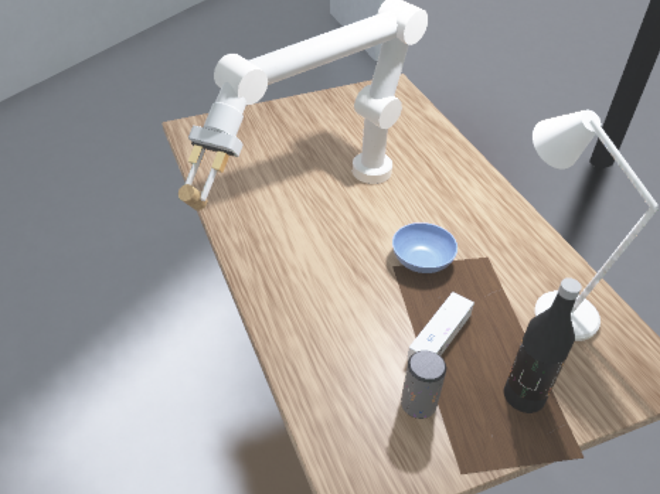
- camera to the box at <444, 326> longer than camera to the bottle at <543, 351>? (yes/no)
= yes
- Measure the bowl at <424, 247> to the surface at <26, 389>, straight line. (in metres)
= 1.53
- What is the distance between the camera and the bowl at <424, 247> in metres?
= 1.50
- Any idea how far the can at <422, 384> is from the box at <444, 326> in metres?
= 0.21
